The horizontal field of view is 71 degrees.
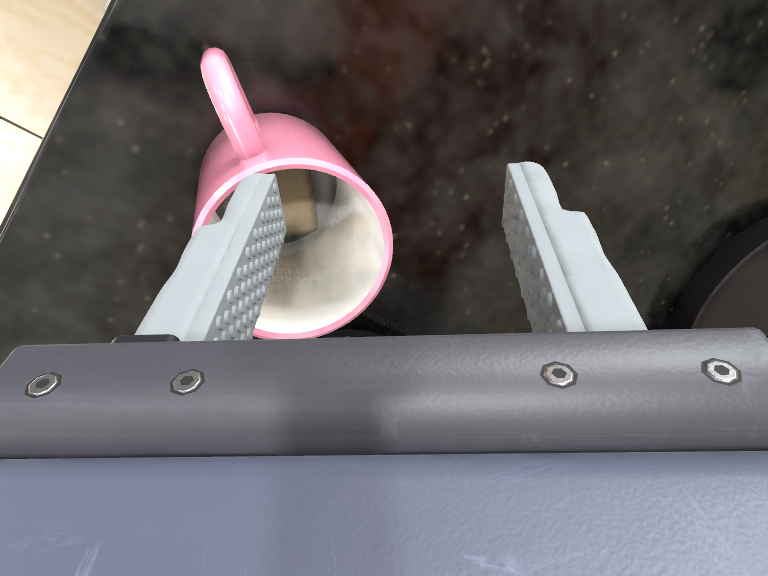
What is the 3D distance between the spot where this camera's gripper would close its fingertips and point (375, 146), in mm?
147

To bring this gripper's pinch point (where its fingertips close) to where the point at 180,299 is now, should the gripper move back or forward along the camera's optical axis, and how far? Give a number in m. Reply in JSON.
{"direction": "back", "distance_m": 0.052}

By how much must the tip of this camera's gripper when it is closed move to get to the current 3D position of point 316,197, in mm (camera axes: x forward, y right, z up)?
(136, -40, 23)

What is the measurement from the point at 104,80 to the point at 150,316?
19.4 centimetres

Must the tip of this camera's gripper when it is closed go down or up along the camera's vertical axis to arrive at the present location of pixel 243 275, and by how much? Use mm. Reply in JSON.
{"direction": "down", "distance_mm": 24}

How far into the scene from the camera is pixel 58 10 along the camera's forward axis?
3.157 ft

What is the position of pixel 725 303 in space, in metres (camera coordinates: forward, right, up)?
(0.420, 0.267, -0.012)

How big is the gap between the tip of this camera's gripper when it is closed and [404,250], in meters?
0.175

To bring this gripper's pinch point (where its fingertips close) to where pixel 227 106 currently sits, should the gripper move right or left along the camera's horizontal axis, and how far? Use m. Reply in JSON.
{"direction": "left", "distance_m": 0.058}

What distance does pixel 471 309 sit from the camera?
0.374 m

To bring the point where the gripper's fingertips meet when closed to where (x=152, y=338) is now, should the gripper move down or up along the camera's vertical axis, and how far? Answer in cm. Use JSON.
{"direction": "down", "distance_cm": 3.6}

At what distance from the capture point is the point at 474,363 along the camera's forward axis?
0.242 ft

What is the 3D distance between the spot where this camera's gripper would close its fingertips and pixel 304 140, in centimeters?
7.9

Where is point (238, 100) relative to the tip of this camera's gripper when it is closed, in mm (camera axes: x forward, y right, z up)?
(31, -54, 40)

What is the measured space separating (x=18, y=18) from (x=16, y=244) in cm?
93.9

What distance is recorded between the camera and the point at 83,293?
0.965ft

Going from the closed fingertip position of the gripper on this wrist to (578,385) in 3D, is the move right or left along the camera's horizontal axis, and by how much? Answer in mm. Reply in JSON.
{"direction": "right", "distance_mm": 23}

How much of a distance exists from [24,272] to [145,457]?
26.7 centimetres

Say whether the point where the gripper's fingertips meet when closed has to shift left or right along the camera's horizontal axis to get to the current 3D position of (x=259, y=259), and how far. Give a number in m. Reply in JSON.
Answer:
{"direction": "left", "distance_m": 0.034}

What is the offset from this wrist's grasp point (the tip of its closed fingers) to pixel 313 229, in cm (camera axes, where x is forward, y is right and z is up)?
(13.7, -4.1, 0.5)
